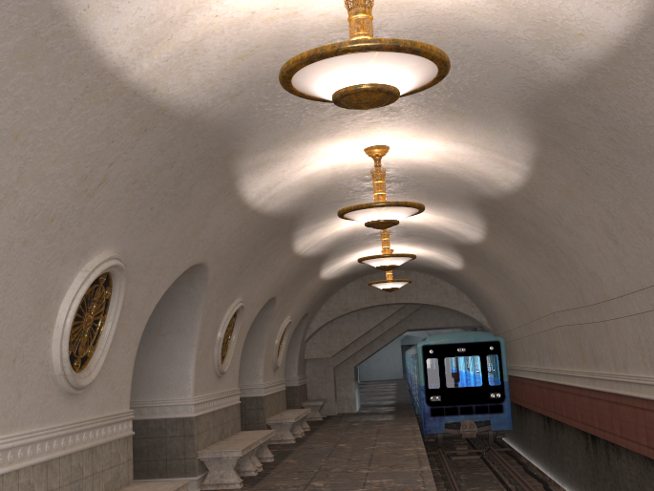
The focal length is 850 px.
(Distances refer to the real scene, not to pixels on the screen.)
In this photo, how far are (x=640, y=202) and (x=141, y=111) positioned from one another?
4.48 meters

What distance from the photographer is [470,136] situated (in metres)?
8.92

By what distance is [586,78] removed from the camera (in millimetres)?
6238

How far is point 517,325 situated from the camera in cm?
1854

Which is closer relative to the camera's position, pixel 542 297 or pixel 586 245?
pixel 586 245

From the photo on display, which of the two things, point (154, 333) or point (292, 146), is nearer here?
point (292, 146)

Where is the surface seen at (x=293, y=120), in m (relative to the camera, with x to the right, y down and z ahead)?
(-0.32, -1.19, 8.05)

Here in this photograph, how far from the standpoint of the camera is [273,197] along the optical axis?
10.5 m

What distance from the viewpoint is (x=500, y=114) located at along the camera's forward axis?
7868 millimetres

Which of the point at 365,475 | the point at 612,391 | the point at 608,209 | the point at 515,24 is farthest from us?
the point at 365,475

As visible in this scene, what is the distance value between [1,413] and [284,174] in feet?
15.4

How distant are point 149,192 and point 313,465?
7.38m

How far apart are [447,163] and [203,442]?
16.9ft

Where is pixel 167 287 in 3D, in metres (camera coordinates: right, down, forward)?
(-1.76, 0.46, 9.32)

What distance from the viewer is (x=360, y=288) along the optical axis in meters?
24.0

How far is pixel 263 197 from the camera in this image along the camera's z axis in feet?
33.4

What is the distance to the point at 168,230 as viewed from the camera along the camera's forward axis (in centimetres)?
838

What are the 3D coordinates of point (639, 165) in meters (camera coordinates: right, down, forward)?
(2.58, -0.66, 7.02)

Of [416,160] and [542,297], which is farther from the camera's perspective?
[542,297]

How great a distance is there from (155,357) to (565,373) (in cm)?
694

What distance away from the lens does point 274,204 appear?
10.8 meters

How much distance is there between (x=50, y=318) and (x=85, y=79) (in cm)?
224

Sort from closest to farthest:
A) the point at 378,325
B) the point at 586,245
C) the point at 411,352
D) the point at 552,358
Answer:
the point at 586,245
the point at 552,358
the point at 378,325
the point at 411,352
